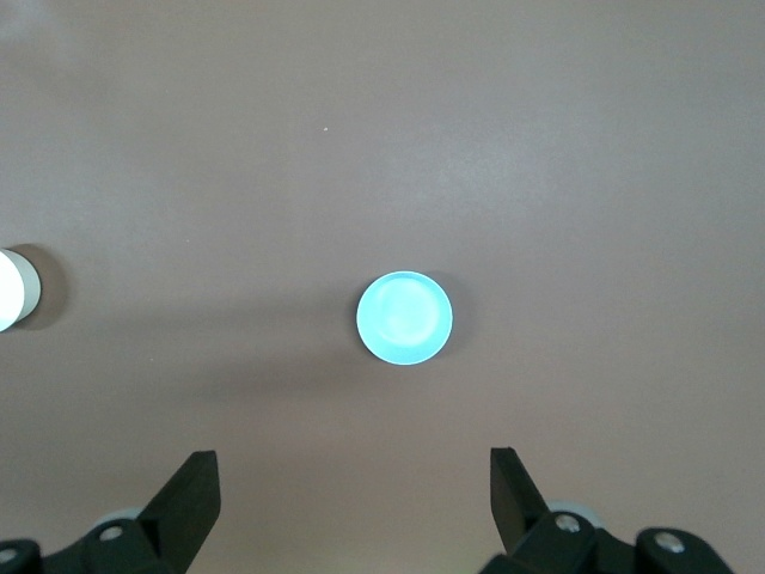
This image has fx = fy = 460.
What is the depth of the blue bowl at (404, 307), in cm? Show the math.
True size: about 12.4 cm
Opposite edges: (356, 318), (452, 318)
Size in the image = 452 - 356 = 96 px
Depth = focal length * true size / size in the image = 460 * 12.4 / 96 = 59.4 cm
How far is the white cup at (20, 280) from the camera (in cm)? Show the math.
True size: about 8.5 cm
Opposite edges: (20, 255), (20, 319)
Size in the image = 319 - 255 = 64 px
Depth = focal length * true size / size in the image = 460 * 8.5 / 64 = 61.1 cm
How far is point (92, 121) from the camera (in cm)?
60.9
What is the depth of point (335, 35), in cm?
58.3
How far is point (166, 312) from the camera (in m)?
0.641
